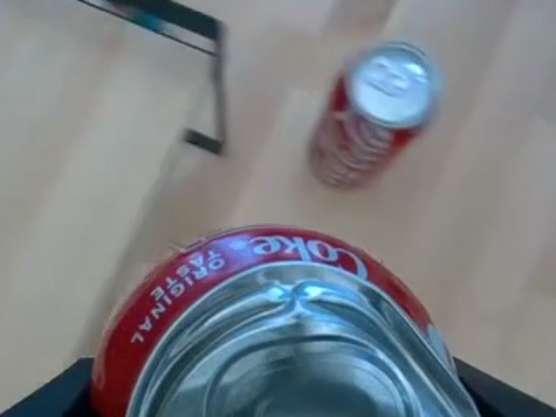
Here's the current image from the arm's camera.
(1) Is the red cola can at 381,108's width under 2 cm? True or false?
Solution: False
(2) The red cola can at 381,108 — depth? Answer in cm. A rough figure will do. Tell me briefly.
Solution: Looks like 32 cm.
